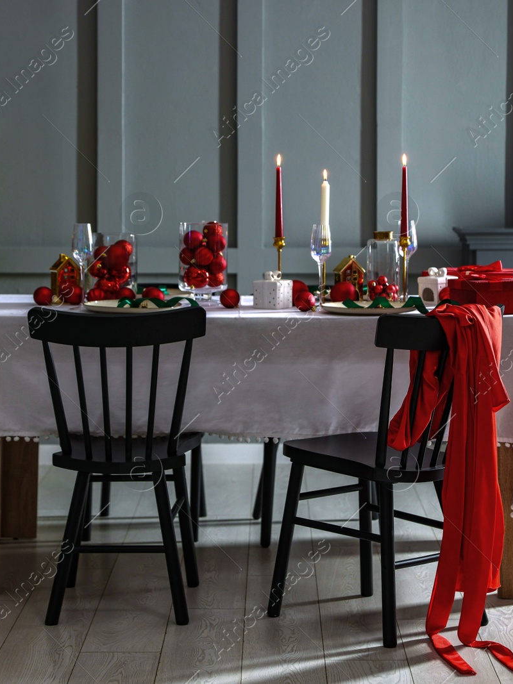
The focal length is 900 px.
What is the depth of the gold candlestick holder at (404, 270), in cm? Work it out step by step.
Opposite edges: (405, 234), (402, 299)
Physical size ≈ 18.9 cm
Size in pixels = √((405 - 402)² + (299 - 234)²) = 65 px
Depth = focal length × physical size / size in pixels = 900 × 18.9 / 65 = 261.7 cm
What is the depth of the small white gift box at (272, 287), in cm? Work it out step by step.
Opposite edges: (252, 286), (292, 286)
Physical size ≈ 11.6 cm
Size in pixels = 292 - 252 = 40 px
Depth = focal length × physical size / size in pixels = 900 × 11.6 / 40 = 261.0 cm
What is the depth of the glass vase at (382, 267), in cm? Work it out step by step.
Opposite edges: (388, 230), (388, 298)
Physical size ≈ 19.7 cm
Size in pixels = 298 - 230 = 68 px
Depth = focal length × physical size / size in pixels = 900 × 19.7 / 68 = 260.7 cm
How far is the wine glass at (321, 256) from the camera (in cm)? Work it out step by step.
Opposite edges: (321, 224), (321, 303)
Physical size ≈ 22.8 cm
Size in pixels = 303 - 224 = 79 px
Depth = focal length × physical size / size in pixels = 900 × 22.8 / 79 = 259.7 cm
